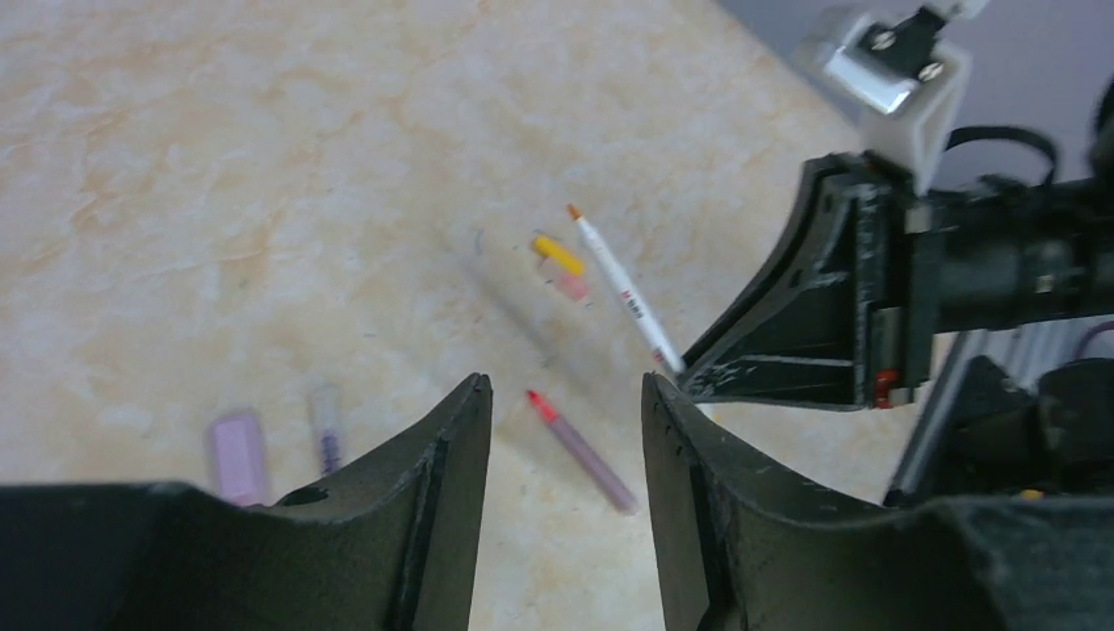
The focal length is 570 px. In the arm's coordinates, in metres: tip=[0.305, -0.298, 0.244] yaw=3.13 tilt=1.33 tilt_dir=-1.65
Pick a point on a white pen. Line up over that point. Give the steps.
White pen: pixel (666, 358)
Going straight down, the gripper lands at: (465, 505)
Error right in the image ≈ 0.075 m
Error up in the image ≈ 0.053 m
Image right, in the arm's axes = (cos(yaw), sin(yaw)) = (cos(3.13), sin(3.13)) = (-1.000, 0.012)
Image up, in the arm's axes = (-sin(yaw), cos(yaw)) = (-0.012, -1.000)
Move = error right × image right + error up × image up = 0.075 × (-1.000, 0.012) + 0.053 × (-0.012, -1.000) = (-0.076, -0.052) m
Goal = tip + move = (0.305, -0.298) + (-0.076, -0.052) = (0.229, -0.350) m
Length of the move = √((-0.076)² + (-0.052)²) = 0.092 m
Lined up already (within 0.02 m)? 0.092 ≥ 0.02, so no
